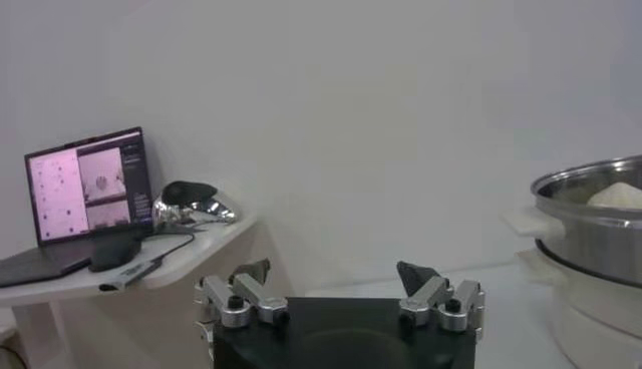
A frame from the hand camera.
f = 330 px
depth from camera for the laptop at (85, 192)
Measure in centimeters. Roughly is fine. 82
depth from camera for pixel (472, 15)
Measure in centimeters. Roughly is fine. 65
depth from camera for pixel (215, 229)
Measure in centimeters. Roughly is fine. 68
